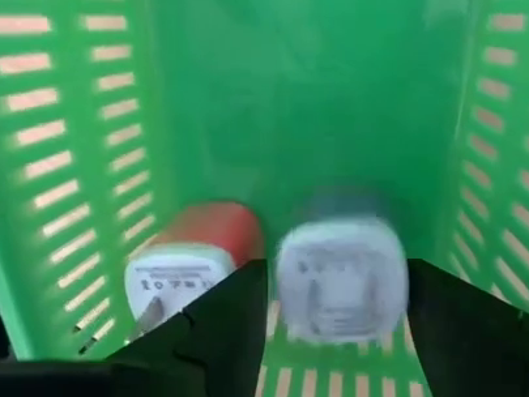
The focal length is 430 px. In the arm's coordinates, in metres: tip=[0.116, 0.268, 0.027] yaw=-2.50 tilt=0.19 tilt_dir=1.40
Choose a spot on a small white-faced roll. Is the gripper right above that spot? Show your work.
Small white-faced roll: at (340, 280)
Spot straight below the gripper: (335, 278)
Error right in the picture ≈ 0.001 m
Error up in the picture ≈ 0.003 m
Picture right, in the arm's axes = (cos(yaw), sin(yaw)) = (cos(-2.50), sin(-2.50)) = (-0.801, -0.598)
Picture up, in the arm's axes = (-sin(yaw), cos(yaw)) = (0.598, -0.801)
Move = error right · picture right + error up · picture up = 0.001 · (-0.801, -0.598) + 0.003 · (0.598, -0.801) = (0.001, -0.003) m
Target = tip + move = (0.116, 0.268) + (0.001, -0.003) = (0.117, 0.265) m
Length of the move = √(0.001² + (-0.003)²) = 0.003 m
Lined up (within 0.02 m)? 0.003 < 0.02, so yes
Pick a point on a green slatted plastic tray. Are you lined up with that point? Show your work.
Green slatted plastic tray: at (306, 84)
Spot straight below the gripper: (335, 278)
Error right in the picture ≈ -0.012 m
Error up in the picture ≈ 0.040 m
Picture right, in the arm's axes = (cos(yaw), sin(yaw)) = (cos(-2.50), sin(-2.50)) = (-0.801, -0.598)
Picture up, in the arm's axes = (-sin(yaw), cos(yaw)) = (0.598, -0.801)
Move = error right · picture right + error up · picture up = -0.012 · (-0.801, -0.598) + 0.040 · (0.598, -0.801) = (0.034, -0.025) m
Target = tip + move = (0.116, 0.268) + (0.034, -0.025) = (0.150, 0.243) m
Length of the move = √(0.034² + (-0.025)²) = 0.042 m
Lined up (within 0.02 m)? 0.042 ≥ 0.02, so no
